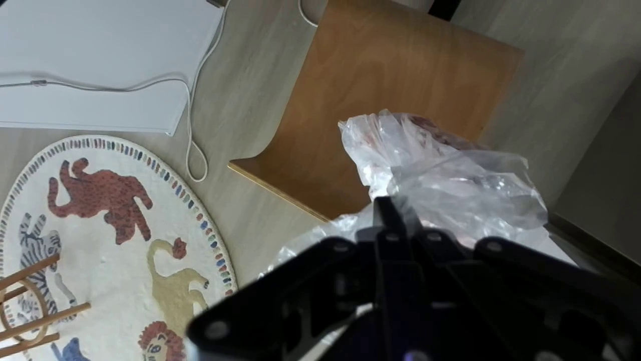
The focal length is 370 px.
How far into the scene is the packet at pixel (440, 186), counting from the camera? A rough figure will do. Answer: 17 cm
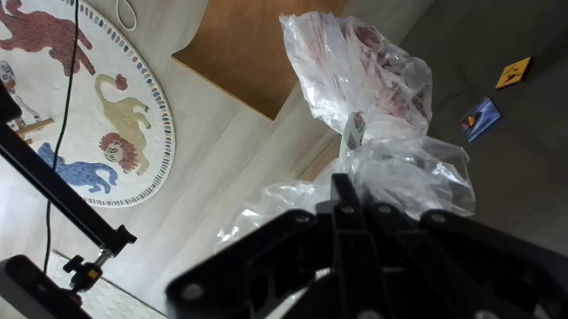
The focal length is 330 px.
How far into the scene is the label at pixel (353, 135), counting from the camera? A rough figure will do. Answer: 19 cm
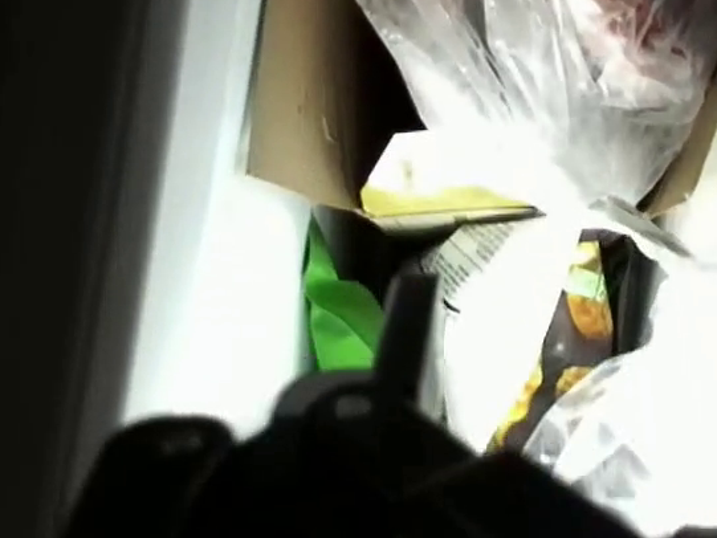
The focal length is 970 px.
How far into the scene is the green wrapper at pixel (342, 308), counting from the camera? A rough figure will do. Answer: 40 cm
